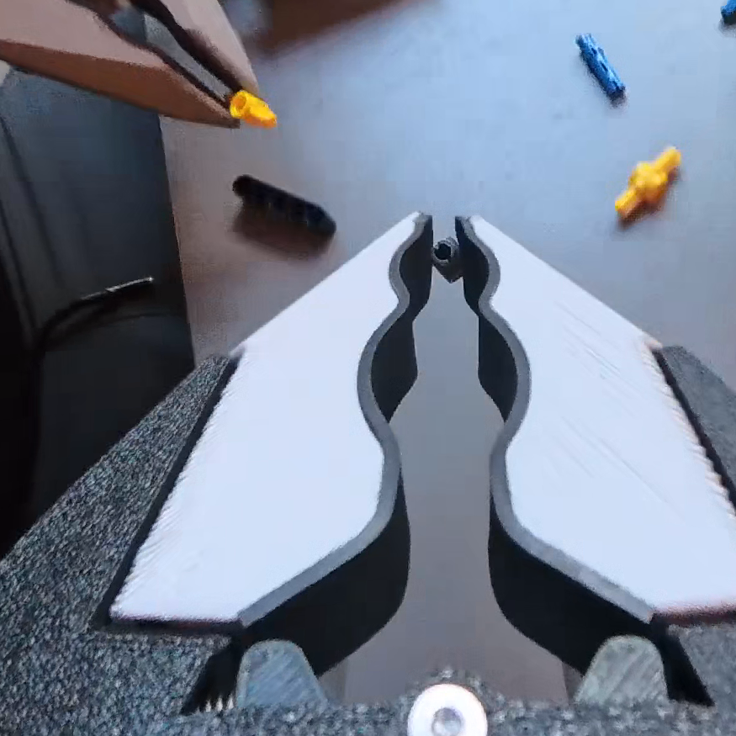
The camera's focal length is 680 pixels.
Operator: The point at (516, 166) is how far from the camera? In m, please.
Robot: 0.196
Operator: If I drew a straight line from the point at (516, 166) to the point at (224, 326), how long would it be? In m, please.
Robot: 0.104
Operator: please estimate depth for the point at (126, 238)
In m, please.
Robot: 0.370
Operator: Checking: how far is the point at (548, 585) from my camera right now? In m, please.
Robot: 0.071
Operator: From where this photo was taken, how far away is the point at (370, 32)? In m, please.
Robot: 0.234
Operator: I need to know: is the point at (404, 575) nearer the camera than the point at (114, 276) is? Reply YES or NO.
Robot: YES.
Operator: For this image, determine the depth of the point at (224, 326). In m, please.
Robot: 0.222
